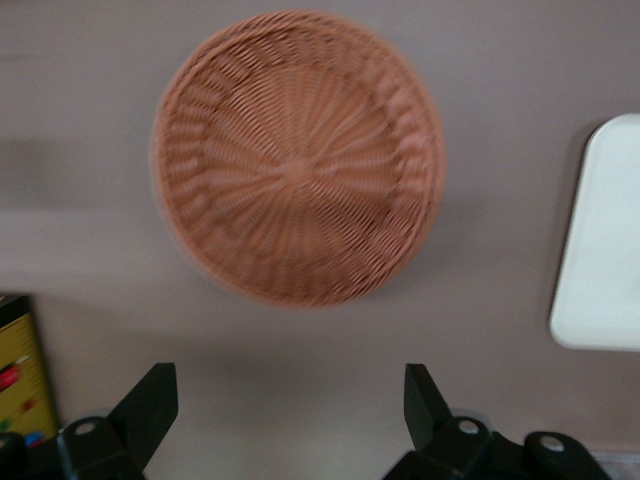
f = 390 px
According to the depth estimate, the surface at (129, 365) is 53.1 centimeters from the camera.
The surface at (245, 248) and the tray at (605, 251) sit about 41.3 centimeters from each other.
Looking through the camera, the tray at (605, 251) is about 43.9 centimeters away.
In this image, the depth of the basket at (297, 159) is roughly 42.7 centimeters.
